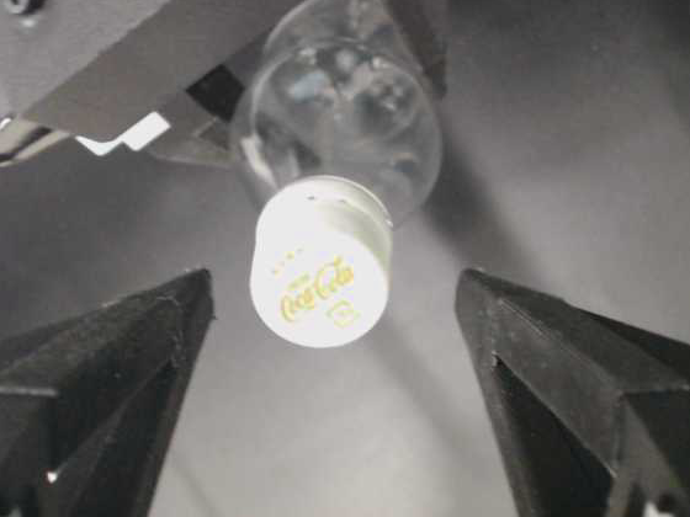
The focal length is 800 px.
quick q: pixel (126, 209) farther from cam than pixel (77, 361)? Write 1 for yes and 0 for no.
1
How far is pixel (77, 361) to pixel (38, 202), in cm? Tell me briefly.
Straight-line distance, pixel (77, 361) to pixel (38, 202): 31.3 cm.
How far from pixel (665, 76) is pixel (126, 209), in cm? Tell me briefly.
Pixel (665, 76) lies at a distance from pixel (126, 209) of about 25.5 cm.
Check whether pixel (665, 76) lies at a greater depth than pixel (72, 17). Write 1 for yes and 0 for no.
1
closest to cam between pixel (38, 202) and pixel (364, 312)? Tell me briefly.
Of pixel (38, 202) and pixel (364, 312), the lower depth value goes to pixel (364, 312).
